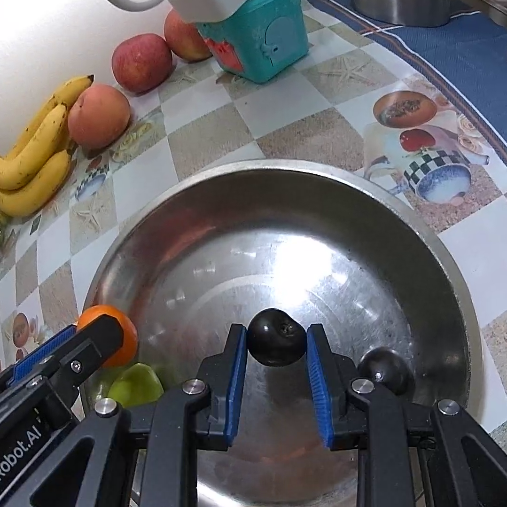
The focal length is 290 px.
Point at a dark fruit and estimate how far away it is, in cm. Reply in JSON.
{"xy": [275, 339], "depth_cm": 11.5}
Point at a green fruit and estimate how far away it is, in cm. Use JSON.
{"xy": [137, 386], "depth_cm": 14.4}
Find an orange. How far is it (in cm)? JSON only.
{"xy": [127, 352], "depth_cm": 13.3}
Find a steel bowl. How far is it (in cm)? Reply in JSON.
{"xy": [309, 239], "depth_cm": 16.5}
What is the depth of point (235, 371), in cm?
8.7
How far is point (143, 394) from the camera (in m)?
0.142
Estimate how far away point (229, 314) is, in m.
0.169
